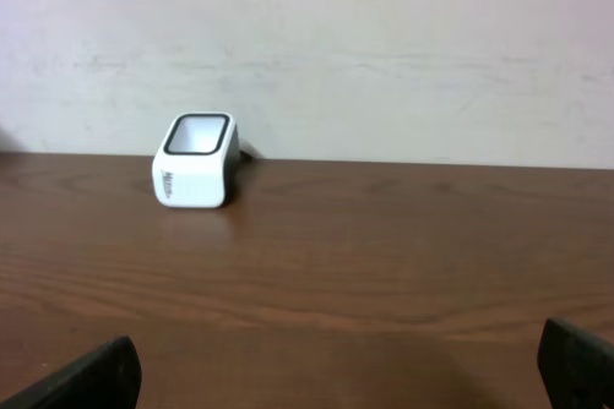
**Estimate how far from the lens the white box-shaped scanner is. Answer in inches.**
18.5

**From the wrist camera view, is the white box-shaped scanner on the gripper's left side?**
yes

